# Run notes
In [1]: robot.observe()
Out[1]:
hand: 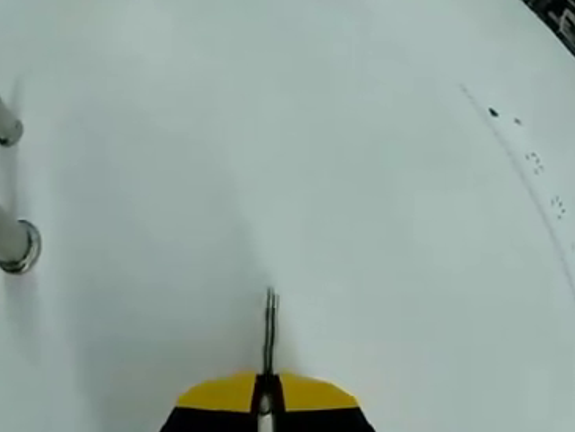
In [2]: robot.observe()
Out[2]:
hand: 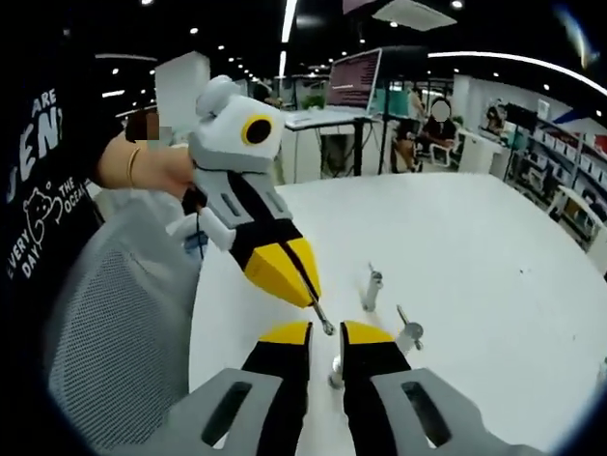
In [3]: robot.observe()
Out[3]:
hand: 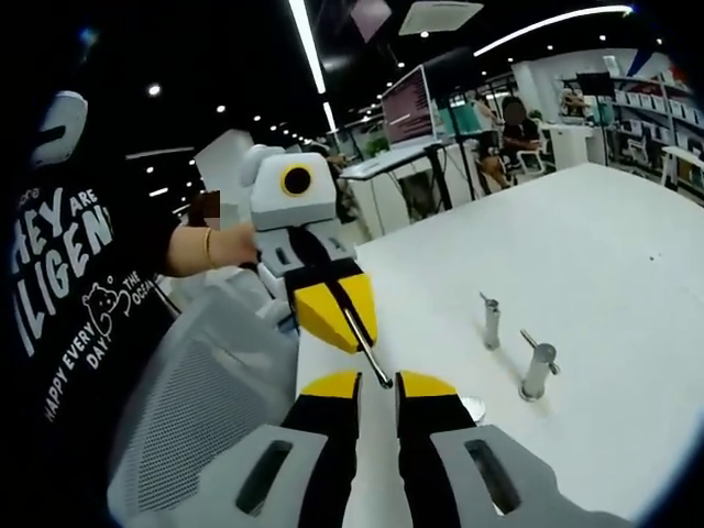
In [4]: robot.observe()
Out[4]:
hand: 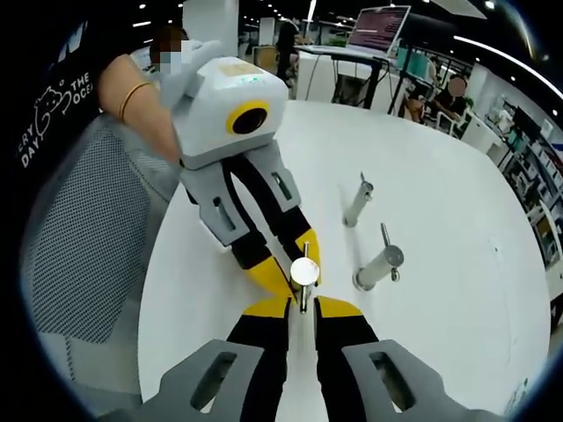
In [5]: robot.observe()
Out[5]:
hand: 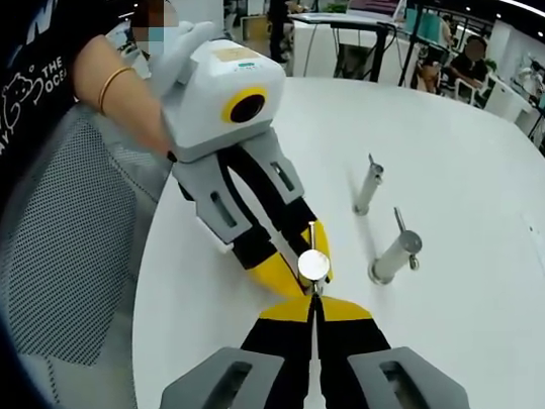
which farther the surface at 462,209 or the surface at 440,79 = The surface at 440,79
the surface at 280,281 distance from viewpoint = 13.3 cm
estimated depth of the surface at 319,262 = 12.3 cm
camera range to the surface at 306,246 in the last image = 15.1 cm
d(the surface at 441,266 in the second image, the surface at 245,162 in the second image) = 32.1 cm
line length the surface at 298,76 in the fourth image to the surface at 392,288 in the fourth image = 205.8 cm
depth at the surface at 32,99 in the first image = 15.1 cm
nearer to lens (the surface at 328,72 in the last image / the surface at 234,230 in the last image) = The surface at 234,230 in the last image
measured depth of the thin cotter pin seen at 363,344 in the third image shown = 11.4 cm
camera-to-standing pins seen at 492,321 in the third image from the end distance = 19.6 cm
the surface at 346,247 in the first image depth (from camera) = 15.3 cm
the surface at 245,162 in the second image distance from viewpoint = 16.6 cm
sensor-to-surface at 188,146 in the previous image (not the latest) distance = 9.2 cm
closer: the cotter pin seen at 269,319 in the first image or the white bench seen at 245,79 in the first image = The cotter pin
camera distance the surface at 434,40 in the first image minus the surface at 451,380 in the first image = 13.0 cm
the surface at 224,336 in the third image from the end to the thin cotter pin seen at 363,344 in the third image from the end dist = 24.6 cm
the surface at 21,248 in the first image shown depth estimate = 10.9 cm
